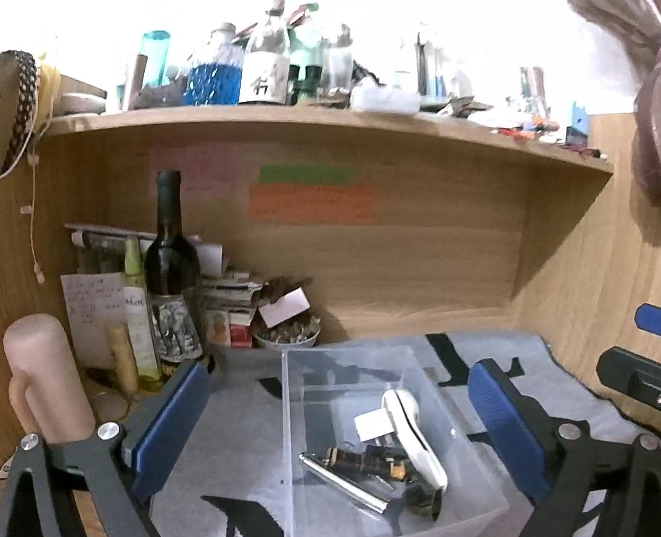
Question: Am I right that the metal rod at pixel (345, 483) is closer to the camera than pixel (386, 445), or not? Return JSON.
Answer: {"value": true}

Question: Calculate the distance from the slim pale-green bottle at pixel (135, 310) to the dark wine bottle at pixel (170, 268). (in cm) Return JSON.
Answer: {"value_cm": 9.1}

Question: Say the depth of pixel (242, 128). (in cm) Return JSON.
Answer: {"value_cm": 32.3}

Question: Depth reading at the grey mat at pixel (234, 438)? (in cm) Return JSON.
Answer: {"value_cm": 31.8}

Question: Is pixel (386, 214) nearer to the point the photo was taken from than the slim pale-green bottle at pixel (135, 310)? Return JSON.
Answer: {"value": false}

